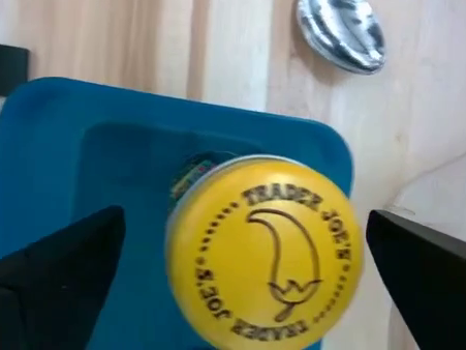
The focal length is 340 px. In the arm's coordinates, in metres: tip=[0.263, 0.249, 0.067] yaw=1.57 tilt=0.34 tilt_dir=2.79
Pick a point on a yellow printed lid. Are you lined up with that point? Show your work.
Yellow printed lid: at (263, 251)
Spot straight below the gripper: (249, 221)
Offset right in the picture ≈ -0.004 m
Offset up in the picture ≈ 0.001 m
Picture right, in the arm's axes = (cos(yaw), sin(yaw)) = (cos(1.57), sin(1.57)) = (0.001, 1.000)
Picture up, in the arm's axes = (-sin(yaw), cos(yaw)) = (-1.000, 0.001)
Move = offset right * picture right + offset up * picture up = -0.004 * (0.001, 1.000) + 0.001 * (-1.000, 0.001) = (-0.001, -0.004) m
Target = tip + move = (0.263, 0.249) + (-0.001, -0.004) = (0.262, 0.245) m
Distance to move = sqrt((-0.001)^2 + (-0.004)^2) = 0.004 m
Lined up (within 0.02 m)? 0.004 < 0.02, so yes
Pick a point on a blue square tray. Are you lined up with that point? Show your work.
Blue square tray: at (63, 153)
Spot straight below the gripper: (249, 221)
Offset right in the picture ≈ -0.080 m
Offset up in the picture ≈ 0.022 m
Picture right, in the arm's axes = (cos(yaw), sin(yaw)) = (cos(1.57), sin(1.57)) = (0.001, 1.000)
Picture up, in the arm's axes = (-sin(yaw), cos(yaw)) = (-1.000, 0.001)
Move = offset right * picture right + offset up * picture up = -0.080 * (0.001, 1.000) + 0.022 * (-1.000, 0.001) = (-0.022, -0.080) m
Target = tip + move = (0.263, 0.249) + (-0.022, -0.080) = (0.241, 0.169) m
Distance to move = sqrt((-0.022)^2 + (-0.080)^2) = 0.083 m
Lined up (within 0.02 m)? 0.083 >= 0.02, so no
